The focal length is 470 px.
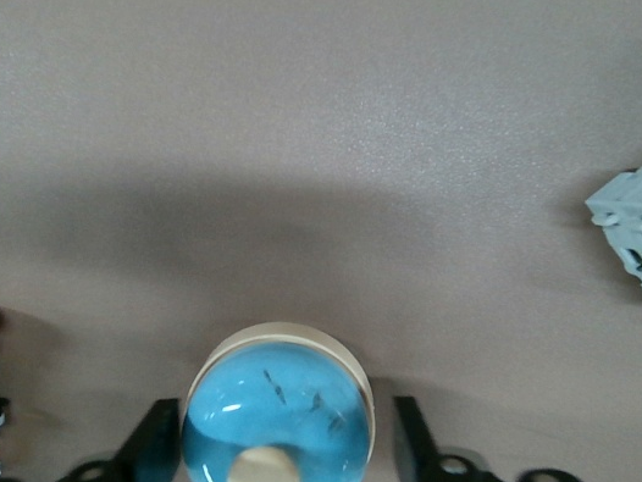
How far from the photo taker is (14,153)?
0.511 feet

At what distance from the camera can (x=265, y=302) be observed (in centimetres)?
16.0

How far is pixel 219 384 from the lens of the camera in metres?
0.142

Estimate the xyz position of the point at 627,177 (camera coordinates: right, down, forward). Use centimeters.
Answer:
(9.5, -2.0, 14.7)

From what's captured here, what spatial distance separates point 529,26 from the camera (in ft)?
0.482

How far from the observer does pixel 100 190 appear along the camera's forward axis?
0.514 feet

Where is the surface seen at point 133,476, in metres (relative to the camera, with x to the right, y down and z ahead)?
(-0.047, 0.059, 0.116)

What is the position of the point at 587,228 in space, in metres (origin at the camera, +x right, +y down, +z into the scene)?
(0.087, -0.004, 0.155)

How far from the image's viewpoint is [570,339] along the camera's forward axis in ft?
0.523

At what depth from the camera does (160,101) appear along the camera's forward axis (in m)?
0.153

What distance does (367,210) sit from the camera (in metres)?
0.155

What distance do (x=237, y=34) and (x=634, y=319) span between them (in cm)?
16.1

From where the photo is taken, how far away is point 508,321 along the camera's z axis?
0.159 m

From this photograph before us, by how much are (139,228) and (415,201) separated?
0.092 meters

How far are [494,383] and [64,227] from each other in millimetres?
156

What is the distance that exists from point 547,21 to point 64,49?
15.4cm

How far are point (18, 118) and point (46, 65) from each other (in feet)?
0.066

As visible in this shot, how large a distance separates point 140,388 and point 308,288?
6.9cm
